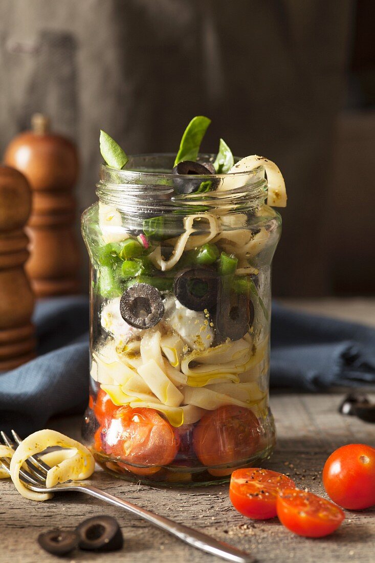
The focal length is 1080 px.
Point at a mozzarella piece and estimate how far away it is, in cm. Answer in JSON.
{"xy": [188, 324], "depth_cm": 44.7}
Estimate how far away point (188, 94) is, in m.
0.818
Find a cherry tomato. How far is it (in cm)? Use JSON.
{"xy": [141, 439], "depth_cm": 45.8}
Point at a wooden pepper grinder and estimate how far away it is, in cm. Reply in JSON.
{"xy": [48, 207], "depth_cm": 69.0}
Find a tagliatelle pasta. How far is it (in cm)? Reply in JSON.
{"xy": [60, 460], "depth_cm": 48.2}
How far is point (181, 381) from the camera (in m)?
0.453
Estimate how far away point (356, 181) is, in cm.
94.7
